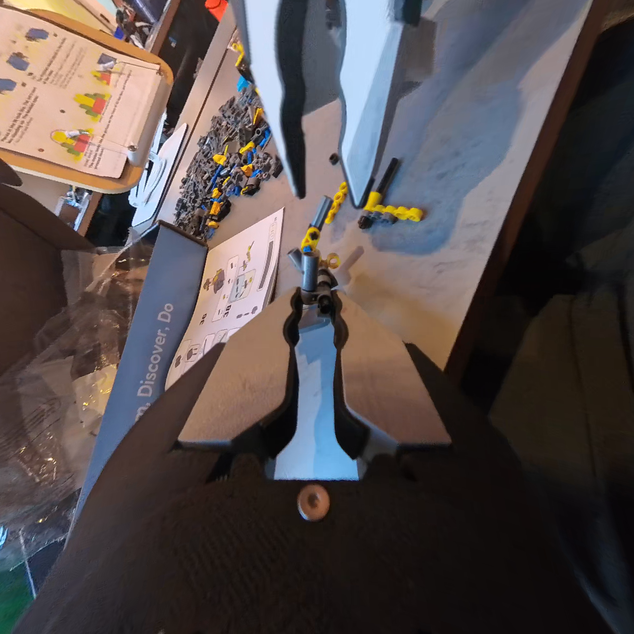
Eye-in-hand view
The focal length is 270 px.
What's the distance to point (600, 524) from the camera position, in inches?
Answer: 5.5
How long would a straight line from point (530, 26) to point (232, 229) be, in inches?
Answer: 10.3
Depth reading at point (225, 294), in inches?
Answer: 10.2
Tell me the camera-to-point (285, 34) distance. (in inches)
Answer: 4.7
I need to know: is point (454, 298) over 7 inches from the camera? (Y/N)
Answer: N
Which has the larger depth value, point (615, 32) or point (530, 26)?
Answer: point (615, 32)
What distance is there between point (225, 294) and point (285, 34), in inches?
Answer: 7.5
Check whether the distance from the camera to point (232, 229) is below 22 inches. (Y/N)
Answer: Y
